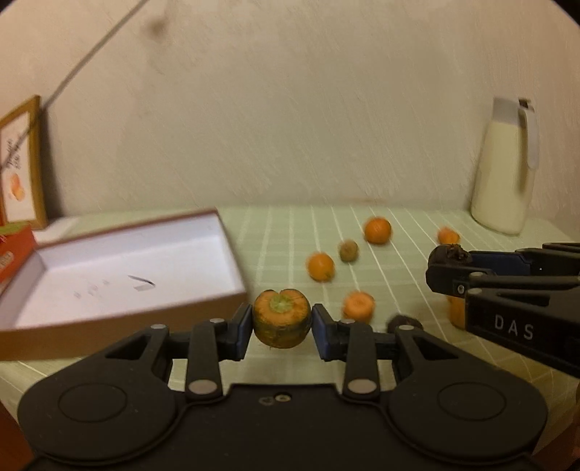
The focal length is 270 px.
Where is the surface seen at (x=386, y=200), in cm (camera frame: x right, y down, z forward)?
(21.3, -9.5, 53.6)

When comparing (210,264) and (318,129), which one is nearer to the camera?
(210,264)

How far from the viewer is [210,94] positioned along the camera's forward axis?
441mm

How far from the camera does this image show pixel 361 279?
1.017 feet

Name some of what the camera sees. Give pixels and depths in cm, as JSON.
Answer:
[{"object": "open brown box", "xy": [120, 275], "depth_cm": 31.4}, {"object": "green checked tablecloth", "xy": [283, 232], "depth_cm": 42.1}, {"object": "orange-and-green carrot stub", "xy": [282, 317], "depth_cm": 13.9}, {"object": "cream jug", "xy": [505, 167], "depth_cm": 36.0}, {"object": "small greenish fruit", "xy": [347, 250], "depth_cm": 33.4}]

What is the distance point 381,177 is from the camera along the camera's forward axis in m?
0.513

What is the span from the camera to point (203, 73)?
1.374 ft

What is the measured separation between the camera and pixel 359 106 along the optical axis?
0.448 meters

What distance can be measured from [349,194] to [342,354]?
46.7 centimetres

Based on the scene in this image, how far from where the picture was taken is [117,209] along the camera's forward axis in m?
0.548

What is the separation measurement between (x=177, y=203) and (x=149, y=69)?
0.987ft

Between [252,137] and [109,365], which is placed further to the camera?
[252,137]

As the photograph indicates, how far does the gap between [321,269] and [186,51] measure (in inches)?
18.52

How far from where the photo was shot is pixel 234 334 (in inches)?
4.28

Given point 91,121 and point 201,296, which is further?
point 91,121

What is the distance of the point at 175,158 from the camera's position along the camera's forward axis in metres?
0.498

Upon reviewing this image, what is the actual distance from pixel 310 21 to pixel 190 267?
0.474 m

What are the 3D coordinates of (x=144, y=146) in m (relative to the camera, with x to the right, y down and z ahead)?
(-0.295, -0.208, 0.483)
